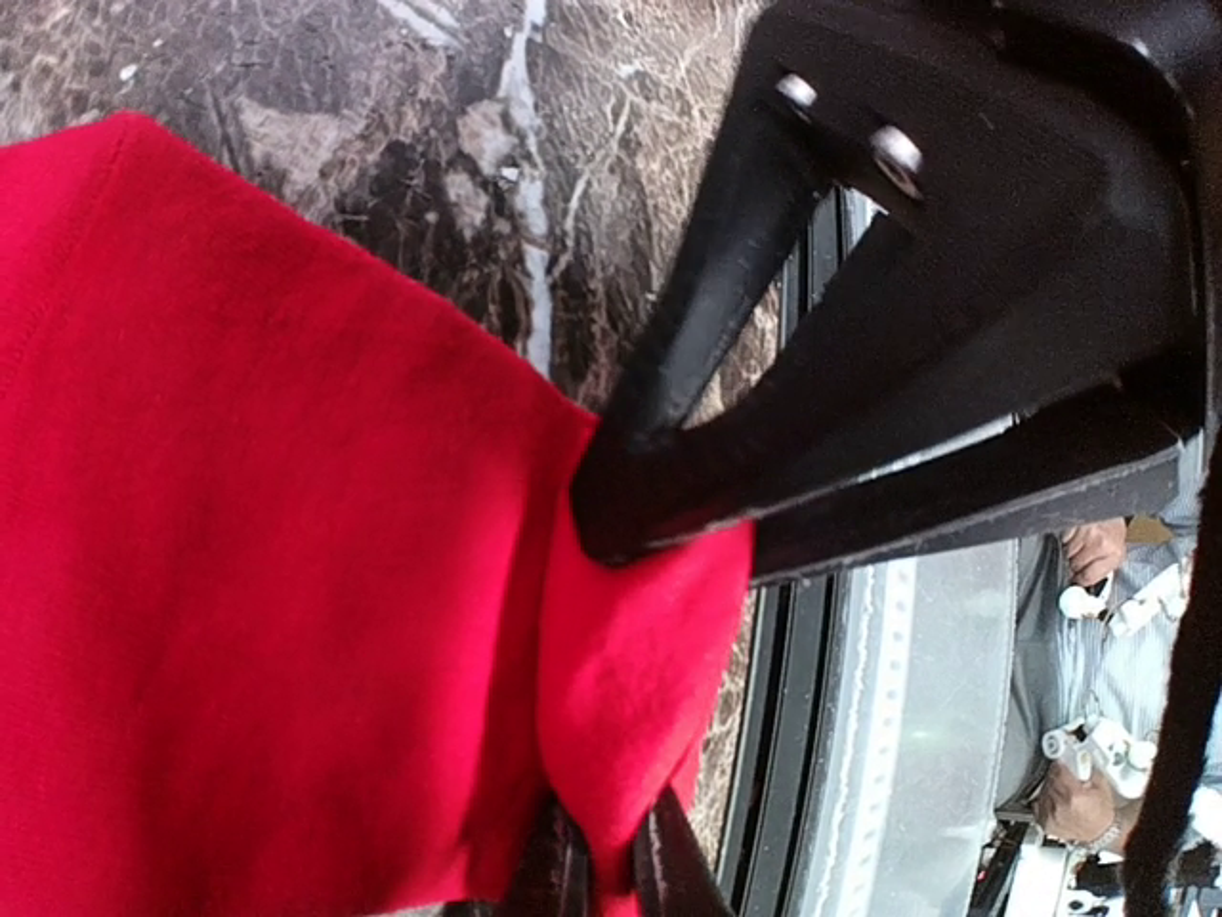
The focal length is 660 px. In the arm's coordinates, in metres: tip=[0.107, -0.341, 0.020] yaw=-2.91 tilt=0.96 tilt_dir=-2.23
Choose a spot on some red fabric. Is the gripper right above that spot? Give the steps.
Red fabric: pixel (316, 639)
Where the gripper would land: (578, 793)
Offset right in the image ≈ -0.042 m
Offset up in the image ≈ 0.030 m
Image right, in the arm's axes = (cos(yaw), sin(yaw)) = (cos(-2.91), sin(-2.91)) = (-0.973, -0.230)
Image up, in the arm's axes = (-sin(yaw), cos(yaw)) = (0.230, -0.973)
Move = offset right × image right + offset up × image up = -0.042 × (-0.973, -0.230) + 0.030 × (0.230, -0.973) = (0.048, -0.020) m
New position = tip + move = (0.107, -0.341) + (0.048, -0.020) = (0.155, -0.361) m
Length of the move = √(0.048² + (-0.020)²) = 0.052 m
Lined up (within 0.02 m)? 0.052 ≥ 0.02, so no
